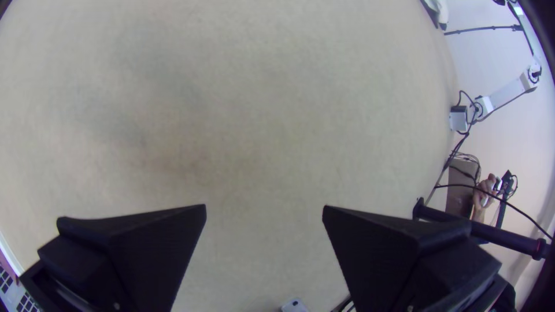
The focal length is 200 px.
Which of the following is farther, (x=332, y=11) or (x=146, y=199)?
(x=332, y=11)

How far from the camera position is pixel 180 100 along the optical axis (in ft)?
0.464

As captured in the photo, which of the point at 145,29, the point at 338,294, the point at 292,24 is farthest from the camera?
the point at 338,294

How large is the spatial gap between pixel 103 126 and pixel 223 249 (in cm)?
14.9

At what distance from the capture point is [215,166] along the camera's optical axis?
0.158 m

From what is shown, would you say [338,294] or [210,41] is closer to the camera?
[210,41]

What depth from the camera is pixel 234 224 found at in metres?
0.169

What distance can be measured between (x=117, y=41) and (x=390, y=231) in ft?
0.701

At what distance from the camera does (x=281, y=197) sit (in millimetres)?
183

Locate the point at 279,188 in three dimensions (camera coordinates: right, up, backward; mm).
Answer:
(15, -26, -181)

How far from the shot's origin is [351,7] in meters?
0.198

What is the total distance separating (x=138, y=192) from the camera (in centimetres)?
13.6

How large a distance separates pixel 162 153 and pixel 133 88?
5.9 centimetres

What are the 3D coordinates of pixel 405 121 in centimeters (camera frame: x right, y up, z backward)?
(22.8, 6.2, -25.7)

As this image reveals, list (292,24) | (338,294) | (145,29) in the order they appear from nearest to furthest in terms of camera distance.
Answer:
(145,29) → (292,24) → (338,294)

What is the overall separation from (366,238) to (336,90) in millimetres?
172

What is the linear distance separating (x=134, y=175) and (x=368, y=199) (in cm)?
26.3

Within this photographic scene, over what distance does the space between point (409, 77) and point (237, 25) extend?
0.301m

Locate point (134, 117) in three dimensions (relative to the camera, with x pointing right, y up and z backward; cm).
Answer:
(-9.9, 3.3, -12.9)

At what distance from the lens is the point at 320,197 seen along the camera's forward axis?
7.89 inches

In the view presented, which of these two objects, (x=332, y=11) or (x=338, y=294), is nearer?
(x=332, y=11)

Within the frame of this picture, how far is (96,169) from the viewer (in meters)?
0.120

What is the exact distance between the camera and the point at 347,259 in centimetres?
7.8
